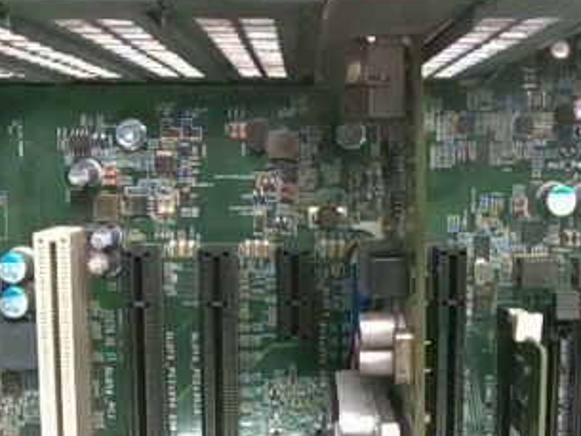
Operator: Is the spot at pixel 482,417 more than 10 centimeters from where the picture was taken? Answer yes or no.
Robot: yes
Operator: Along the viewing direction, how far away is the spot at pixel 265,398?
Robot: 20.7 centimeters
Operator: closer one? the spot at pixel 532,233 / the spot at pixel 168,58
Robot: the spot at pixel 168,58
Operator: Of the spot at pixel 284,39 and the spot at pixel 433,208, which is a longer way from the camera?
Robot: the spot at pixel 433,208
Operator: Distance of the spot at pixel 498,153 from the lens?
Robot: 20.0 centimeters
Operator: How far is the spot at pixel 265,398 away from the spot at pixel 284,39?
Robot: 11.3 centimeters
